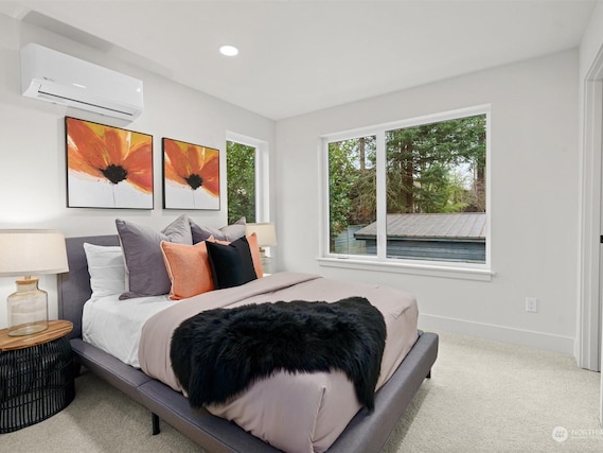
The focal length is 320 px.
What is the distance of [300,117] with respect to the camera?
4291 mm

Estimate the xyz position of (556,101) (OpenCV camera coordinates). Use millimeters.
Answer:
(2168, -1065, 2779)

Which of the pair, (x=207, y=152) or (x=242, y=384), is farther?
(x=207, y=152)

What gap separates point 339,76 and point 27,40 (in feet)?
8.22

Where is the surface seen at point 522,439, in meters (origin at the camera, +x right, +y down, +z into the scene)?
(1.16, 1.12, 1.72)

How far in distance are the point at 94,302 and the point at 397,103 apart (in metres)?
3.43

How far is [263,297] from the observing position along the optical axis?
2081 mm

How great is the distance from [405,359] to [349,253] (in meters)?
2.29

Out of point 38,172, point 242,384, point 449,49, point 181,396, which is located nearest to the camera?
point 242,384

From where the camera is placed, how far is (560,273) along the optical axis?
2.82m

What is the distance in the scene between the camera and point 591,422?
1.86 m

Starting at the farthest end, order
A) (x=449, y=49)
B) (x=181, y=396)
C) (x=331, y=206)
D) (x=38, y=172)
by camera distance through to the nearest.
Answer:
1. (x=331, y=206)
2. (x=449, y=49)
3. (x=38, y=172)
4. (x=181, y=396)

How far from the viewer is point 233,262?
2.38 meters

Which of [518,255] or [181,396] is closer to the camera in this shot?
[181,396]

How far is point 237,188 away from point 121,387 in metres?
2.73

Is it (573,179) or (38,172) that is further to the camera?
(573,179)

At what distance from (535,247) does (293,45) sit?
274cm

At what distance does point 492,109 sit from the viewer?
10.1 feet

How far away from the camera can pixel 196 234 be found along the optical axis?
9.12ft

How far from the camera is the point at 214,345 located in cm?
135

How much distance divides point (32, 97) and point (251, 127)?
2330 mm

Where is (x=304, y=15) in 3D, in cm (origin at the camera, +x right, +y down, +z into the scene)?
(2, -146, 220)

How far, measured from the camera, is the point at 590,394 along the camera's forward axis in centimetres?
215
